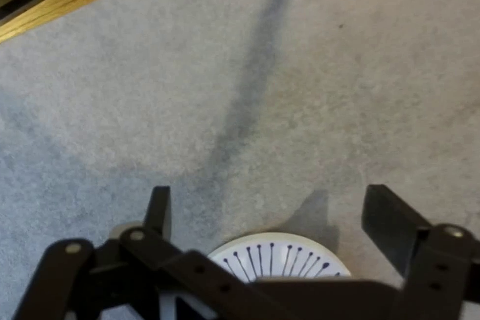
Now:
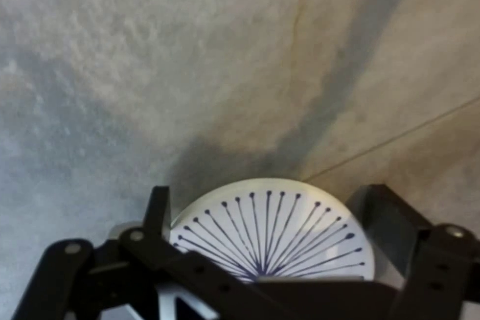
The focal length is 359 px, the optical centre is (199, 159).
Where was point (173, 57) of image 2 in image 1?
hidden
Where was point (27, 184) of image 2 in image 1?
out of view
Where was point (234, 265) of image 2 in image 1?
out of view
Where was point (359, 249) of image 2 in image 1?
out of view
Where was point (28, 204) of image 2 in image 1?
out of view
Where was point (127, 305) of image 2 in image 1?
on the gripper
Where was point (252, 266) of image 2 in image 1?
out of view
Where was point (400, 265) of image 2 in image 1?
on the gripper
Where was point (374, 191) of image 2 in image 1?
on the gripper
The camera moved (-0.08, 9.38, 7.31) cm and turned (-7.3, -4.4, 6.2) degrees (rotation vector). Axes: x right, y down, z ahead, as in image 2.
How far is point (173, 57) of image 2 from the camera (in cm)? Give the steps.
Match in image 1: hidden, so can't triangulate
Depth: about 13.9 cm
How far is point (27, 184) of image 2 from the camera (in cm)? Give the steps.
Match in image 1: out of view, so can't triangulate
Depth: about 16.0 cm
